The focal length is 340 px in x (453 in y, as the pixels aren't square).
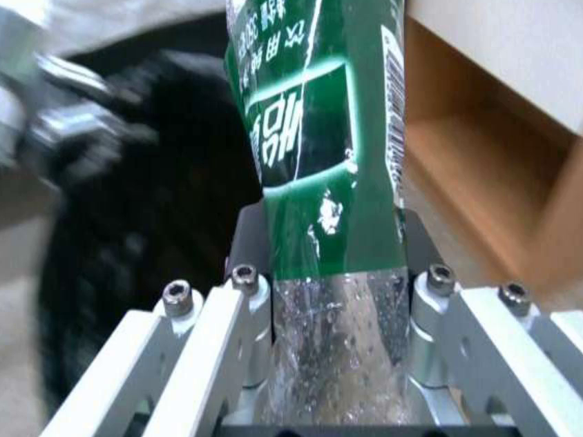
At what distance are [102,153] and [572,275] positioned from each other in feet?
2.41

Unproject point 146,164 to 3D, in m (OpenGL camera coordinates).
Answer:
(-0.135, 0.038, -0.312)

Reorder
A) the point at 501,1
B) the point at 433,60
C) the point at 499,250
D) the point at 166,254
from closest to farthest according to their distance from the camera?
the point at 166,254 < the point at 501,1 < the point at 499,250 < the point at 433,60

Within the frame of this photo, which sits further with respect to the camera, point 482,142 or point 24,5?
point 482,142

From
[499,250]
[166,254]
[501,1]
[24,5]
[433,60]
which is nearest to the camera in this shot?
[24,5]

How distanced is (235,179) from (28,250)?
27.99 inches

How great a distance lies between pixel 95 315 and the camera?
31.1 centimetres

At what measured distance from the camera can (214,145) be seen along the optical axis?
33.1 cm

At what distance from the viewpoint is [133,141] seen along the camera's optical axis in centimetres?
29.7

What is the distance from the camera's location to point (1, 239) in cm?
82.1

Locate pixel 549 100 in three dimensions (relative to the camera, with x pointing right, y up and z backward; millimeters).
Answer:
(355, 122, -455)

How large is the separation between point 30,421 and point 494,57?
2.869 ft

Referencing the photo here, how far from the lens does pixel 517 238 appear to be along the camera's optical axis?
24.13 inches

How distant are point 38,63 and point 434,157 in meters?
0.73

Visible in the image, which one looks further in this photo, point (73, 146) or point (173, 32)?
point (173, 32)

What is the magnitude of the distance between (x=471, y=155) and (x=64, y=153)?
77.1 cm

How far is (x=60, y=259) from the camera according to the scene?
0.29 metres

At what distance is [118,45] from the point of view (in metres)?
0.58

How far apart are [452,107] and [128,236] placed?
0.80 metres

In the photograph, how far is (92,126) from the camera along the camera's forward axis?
274 mm

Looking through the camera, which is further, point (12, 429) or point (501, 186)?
point (501, 186)

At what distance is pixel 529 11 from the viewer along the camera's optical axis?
17.58 inches

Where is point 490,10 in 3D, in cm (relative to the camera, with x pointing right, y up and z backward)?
(30.3, 23.8, -50.2)
